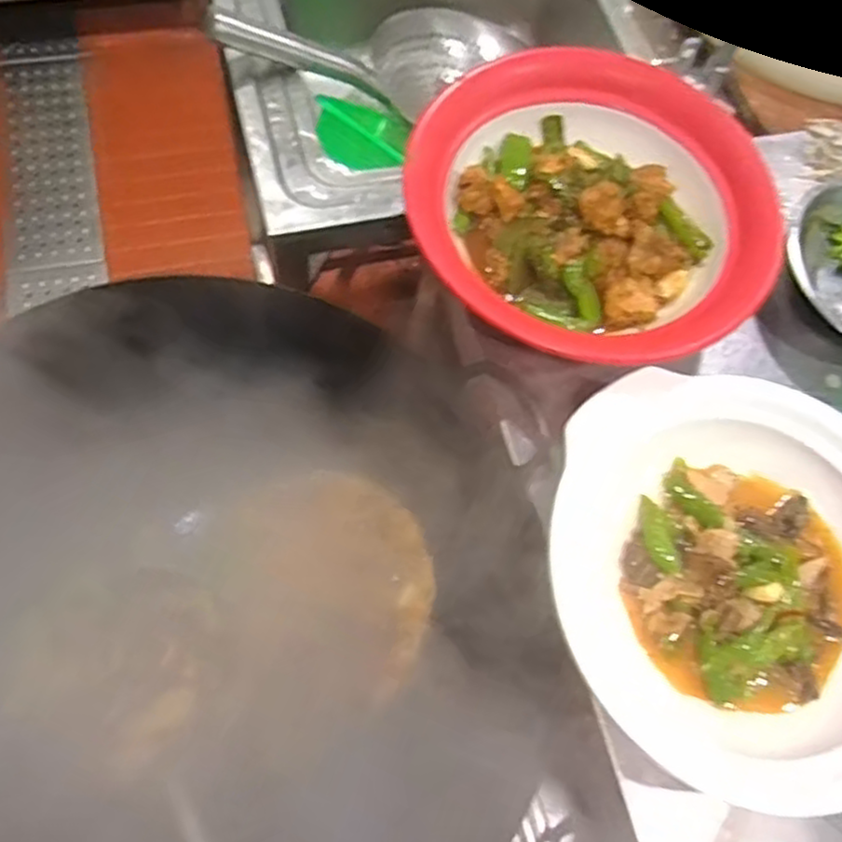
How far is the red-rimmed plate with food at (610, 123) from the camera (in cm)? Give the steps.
Endpoints: (403, 205), (780, 205)
Physical size ≈ 31.5 cm
Apparent size = 780 - 403 = 377 px
Focal length ≈ 730 px
Depth = focal length * physical size / apparent size = 730 * 31.5 / 377 = 61.0 cm
